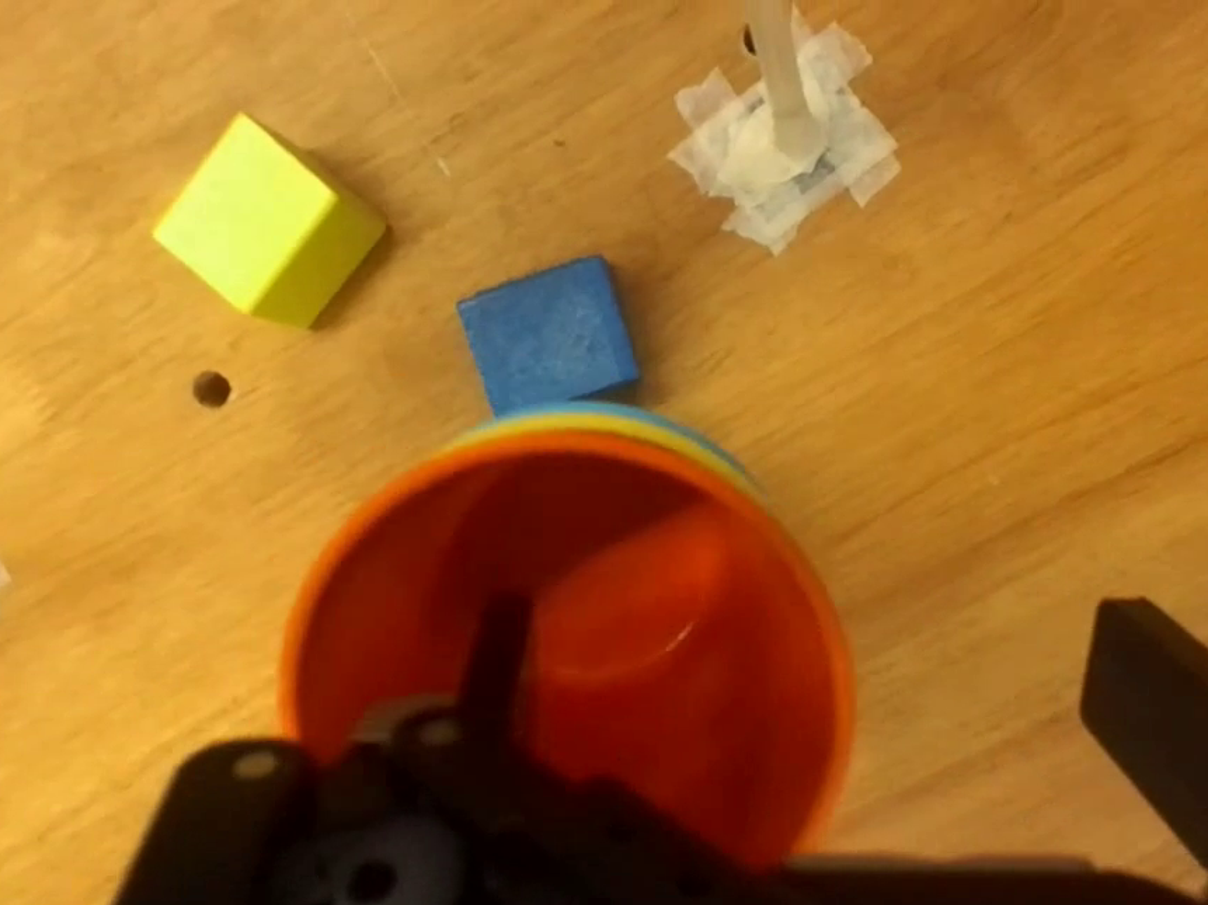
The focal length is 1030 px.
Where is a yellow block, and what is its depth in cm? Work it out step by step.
Pixel: (264, 226)
Edge pixels: (217, 290), (316, 167)
Span in pixels = √((316 - 217)² + (290 - 167)²) = 158 px
Real span ≈ 3.5 cm
Distance = focal length × real span / span in pixels = 1030 × 3.5 / 158 = 22.8 cm
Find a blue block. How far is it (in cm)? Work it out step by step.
Pixel: (545, 324)
Edge pixels: (476, 363), (620, 316)
Span in pixels = √((620 - 476)² + (363 - 316)²) = 151 px
Real span ≈ 3.3 cm
Distance = focal length × real span / span in pixels = 1030 × 3.3 / 151 = 22.5 cm
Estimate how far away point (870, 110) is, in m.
0.240
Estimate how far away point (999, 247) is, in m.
0.244
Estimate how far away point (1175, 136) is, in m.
0.237
